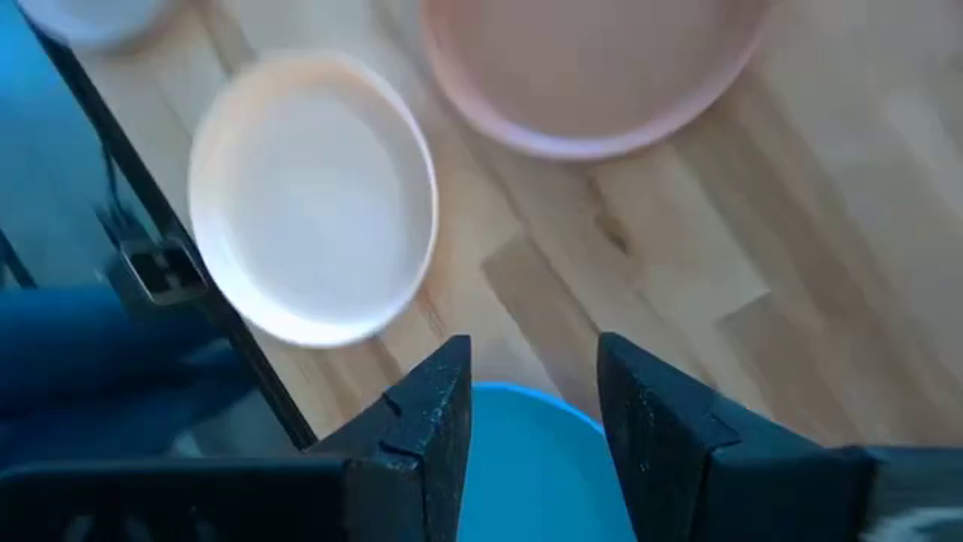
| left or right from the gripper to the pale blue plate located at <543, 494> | Right. |
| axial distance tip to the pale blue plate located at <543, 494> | 0.15 m. |
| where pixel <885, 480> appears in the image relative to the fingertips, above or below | Below. |
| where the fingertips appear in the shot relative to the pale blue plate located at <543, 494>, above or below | Above. |
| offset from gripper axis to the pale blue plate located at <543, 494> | 0.02 m right, 0.19 m down. |
